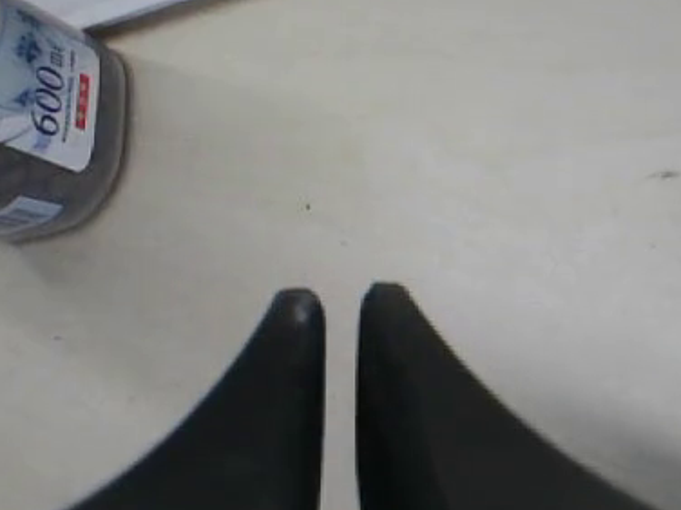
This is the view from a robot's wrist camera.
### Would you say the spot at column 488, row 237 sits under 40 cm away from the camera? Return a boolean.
True

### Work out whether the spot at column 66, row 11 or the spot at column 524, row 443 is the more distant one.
The spot at column 66, row 11.

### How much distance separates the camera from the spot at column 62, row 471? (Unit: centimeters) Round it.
25 cm.

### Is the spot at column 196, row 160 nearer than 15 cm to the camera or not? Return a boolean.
False

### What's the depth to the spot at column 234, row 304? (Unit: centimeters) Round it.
24 cm.

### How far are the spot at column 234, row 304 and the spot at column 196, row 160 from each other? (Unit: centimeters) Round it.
5 cm.

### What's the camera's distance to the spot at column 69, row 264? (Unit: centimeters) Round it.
27 cm.

